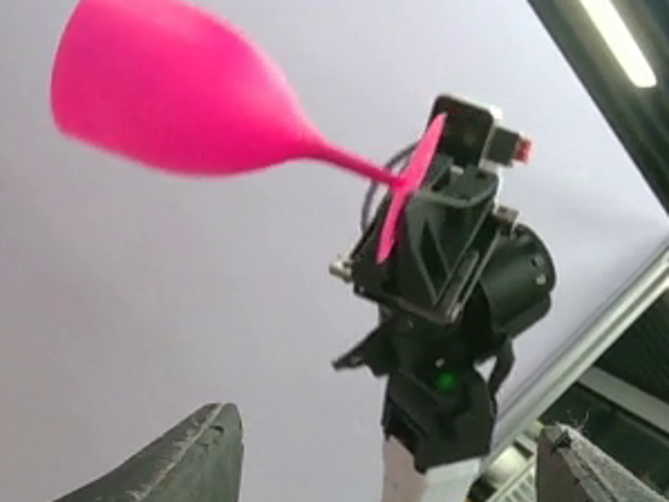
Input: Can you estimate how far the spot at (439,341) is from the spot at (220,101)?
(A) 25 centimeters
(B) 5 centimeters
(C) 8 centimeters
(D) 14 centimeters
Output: A
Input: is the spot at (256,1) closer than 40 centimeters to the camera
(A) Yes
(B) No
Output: B
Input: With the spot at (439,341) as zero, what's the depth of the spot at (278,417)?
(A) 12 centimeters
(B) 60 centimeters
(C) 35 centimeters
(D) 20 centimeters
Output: C
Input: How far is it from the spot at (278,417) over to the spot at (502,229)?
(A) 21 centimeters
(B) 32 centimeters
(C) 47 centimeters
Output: C
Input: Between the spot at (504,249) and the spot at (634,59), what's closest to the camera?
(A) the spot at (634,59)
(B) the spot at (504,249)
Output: B
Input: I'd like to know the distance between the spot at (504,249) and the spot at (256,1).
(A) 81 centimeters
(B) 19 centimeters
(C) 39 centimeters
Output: C
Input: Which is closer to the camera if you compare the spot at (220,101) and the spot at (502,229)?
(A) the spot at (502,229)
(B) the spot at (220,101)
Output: B
